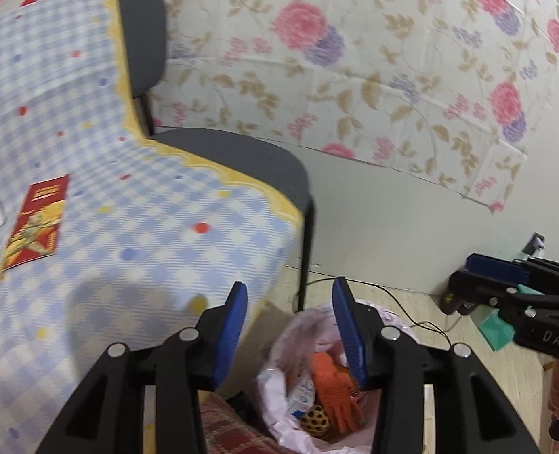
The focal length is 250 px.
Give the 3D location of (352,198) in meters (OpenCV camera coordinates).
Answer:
(0.182, -0.070, 0.599)

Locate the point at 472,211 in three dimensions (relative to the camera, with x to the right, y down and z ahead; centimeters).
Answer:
(52.6, -4.3, 52.8)

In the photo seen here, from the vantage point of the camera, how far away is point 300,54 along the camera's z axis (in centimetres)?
41.4

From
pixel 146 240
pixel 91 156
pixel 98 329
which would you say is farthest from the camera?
pixel 91 156

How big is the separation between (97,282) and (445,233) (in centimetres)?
75.3

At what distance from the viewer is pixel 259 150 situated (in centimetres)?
35.3

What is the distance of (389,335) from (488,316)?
0.95 metres

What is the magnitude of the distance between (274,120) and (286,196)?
1.035 ft

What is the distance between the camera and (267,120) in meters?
0.52

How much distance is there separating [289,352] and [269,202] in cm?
23.8

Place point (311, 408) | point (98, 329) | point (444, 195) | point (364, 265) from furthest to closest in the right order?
point (364, 265), point (444, 195), point (311, 408), point (98, 329)

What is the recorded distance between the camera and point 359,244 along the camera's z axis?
68.4 centimetres

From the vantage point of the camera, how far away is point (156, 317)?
0.15 metres

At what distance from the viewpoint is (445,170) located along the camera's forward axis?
48.9 cm

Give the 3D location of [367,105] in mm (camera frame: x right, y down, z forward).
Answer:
(181, -254, 453)

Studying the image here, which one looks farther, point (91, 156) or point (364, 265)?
point (364, 265)

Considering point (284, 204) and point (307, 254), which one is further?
point (307, 254)

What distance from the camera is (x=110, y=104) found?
1.081 ft

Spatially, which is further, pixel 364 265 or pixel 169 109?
pixel 364 265

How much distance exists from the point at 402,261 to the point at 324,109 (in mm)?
498

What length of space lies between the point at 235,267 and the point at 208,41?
1.670 ft

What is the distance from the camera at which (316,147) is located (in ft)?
1.77

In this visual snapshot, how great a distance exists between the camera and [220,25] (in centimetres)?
39.5
